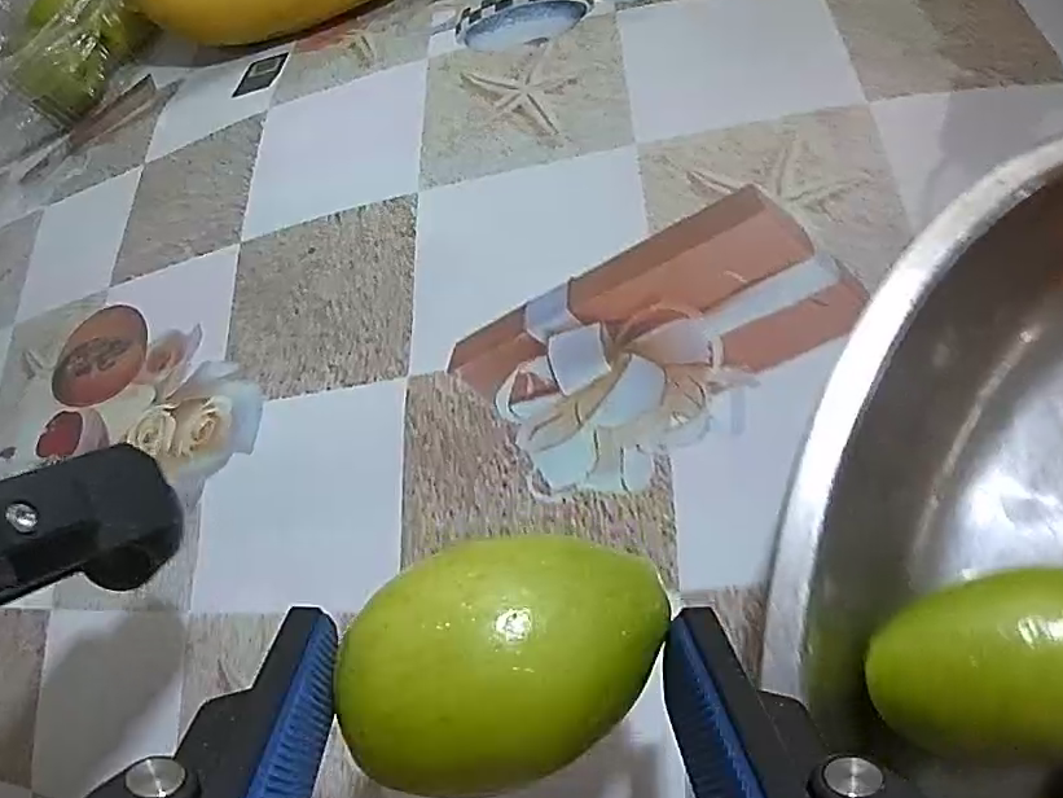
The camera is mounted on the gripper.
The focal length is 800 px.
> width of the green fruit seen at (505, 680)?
Maybe 1.9 in.
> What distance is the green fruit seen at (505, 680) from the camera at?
It's roughly 4.1 in from the lens.
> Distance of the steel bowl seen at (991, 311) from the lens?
Estimated at 5.5 in.
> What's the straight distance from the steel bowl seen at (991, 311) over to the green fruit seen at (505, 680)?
Around 4.8 in.
